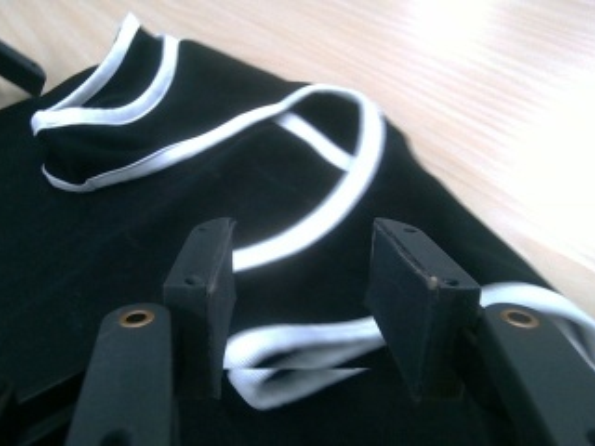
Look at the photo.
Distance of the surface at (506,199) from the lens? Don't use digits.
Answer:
One hundred ninety-nine millimetres.
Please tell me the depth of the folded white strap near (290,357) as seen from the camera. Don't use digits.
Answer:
One hundred fifty millimetres.
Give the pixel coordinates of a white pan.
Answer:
Not in the image.
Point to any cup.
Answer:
Not in the image.
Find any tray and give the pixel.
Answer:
No tray visible.
